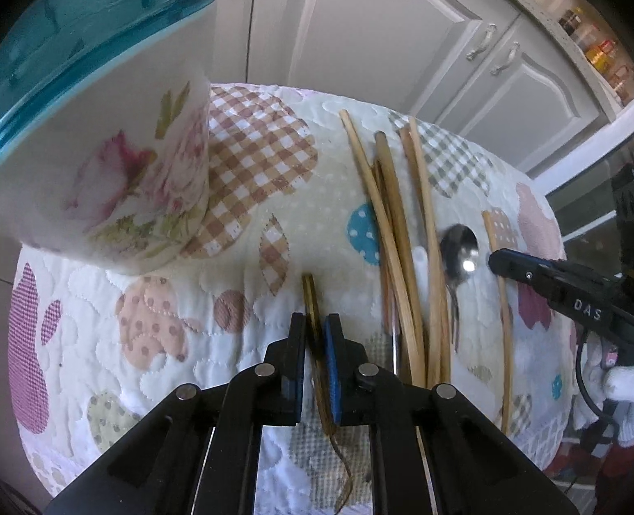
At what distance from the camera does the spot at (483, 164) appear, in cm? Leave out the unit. 21.2
